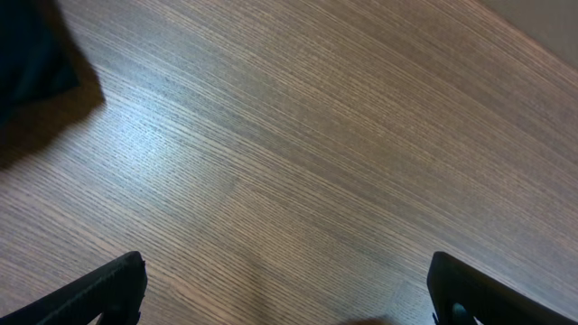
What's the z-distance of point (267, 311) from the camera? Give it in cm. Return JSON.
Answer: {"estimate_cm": 22.8}
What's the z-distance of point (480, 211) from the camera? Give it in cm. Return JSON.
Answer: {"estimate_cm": 26.8}
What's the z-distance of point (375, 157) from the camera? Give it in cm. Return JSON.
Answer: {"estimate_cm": 25.8}
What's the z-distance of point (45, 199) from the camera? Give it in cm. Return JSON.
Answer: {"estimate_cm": 21.2}
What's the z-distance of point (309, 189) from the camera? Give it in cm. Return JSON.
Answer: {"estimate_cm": 24.5}
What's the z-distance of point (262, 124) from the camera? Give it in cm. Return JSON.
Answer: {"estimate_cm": 24.5}
